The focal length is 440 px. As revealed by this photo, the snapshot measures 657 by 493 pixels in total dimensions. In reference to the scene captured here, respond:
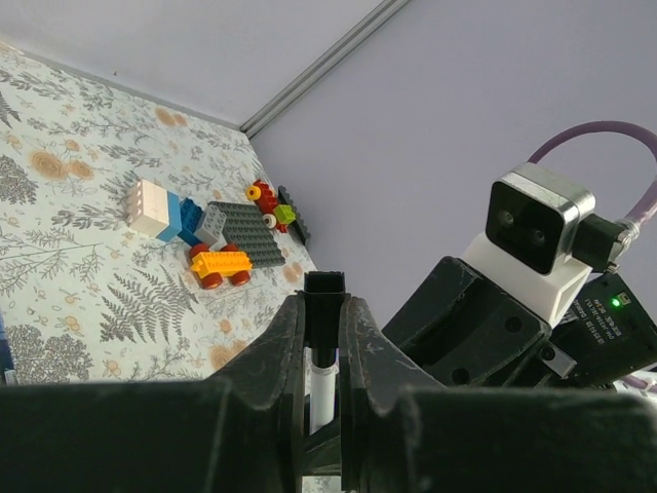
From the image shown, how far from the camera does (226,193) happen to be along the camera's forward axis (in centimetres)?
80.4

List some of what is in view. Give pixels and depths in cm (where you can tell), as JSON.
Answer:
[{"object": "black pen cap", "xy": [325, 293], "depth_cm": 13.4}, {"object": "white barrel", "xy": [320, 385]}]

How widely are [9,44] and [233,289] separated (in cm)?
43.4

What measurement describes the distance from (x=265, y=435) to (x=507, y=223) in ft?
0.656

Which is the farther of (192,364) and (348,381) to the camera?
(192,364)

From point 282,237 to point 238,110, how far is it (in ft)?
1.054

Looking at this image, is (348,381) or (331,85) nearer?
(348,381)

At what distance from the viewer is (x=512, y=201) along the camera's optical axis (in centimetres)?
21.0

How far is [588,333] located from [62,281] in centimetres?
46.8

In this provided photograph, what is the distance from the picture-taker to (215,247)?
0.687 metres

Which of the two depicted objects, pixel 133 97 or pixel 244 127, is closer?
pixel 133 97

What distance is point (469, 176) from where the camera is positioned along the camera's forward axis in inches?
33.48

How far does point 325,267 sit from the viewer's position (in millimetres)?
986

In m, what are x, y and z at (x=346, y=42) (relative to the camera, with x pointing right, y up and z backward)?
(0.038, 0.430, -0.932)

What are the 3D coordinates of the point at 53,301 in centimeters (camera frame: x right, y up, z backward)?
(-27.0, -5.4, -43.3)

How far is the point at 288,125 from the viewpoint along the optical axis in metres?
1.021

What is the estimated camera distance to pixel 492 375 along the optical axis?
0.189 m

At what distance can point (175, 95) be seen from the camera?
2.741ft
